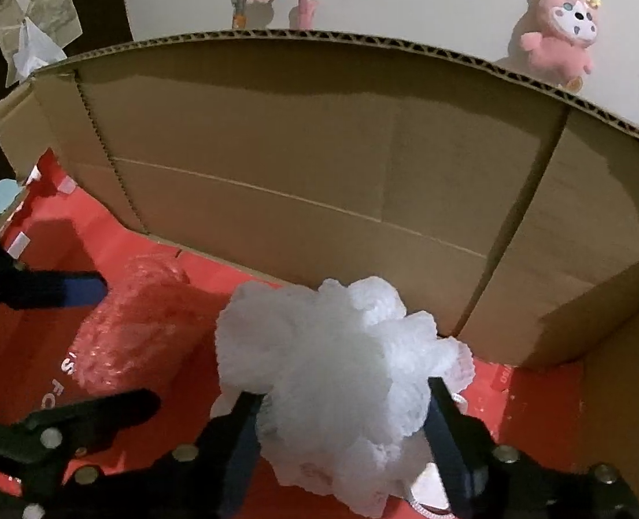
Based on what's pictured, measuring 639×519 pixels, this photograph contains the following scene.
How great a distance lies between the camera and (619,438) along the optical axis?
8.3cm

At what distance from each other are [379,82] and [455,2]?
83.4cm

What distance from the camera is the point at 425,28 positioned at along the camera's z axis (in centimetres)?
71.7

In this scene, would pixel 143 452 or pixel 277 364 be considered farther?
pixel 143 452

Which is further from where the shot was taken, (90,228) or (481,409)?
(90,228)

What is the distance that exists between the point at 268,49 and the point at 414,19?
0.851 metres

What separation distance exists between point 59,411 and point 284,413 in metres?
0.077

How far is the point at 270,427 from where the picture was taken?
9.8cm

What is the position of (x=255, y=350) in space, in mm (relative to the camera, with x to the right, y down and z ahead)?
(-21, 29, 110)

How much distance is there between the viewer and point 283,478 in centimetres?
11.2

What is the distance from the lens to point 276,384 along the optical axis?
101 mm

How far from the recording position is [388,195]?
0.122 meters

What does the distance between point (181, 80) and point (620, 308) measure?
194 mm

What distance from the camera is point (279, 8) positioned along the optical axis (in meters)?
0.824

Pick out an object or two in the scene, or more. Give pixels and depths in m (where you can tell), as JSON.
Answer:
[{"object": "open cardboard box", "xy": [319, 148], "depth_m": 0.120}, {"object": "white mesh bath puff", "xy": [336, 386]}]

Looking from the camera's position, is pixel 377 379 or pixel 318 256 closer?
pixel 377 379

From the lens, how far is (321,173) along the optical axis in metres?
0.128

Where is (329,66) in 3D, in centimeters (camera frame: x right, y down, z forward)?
(0.2, -5.8, 9.4)
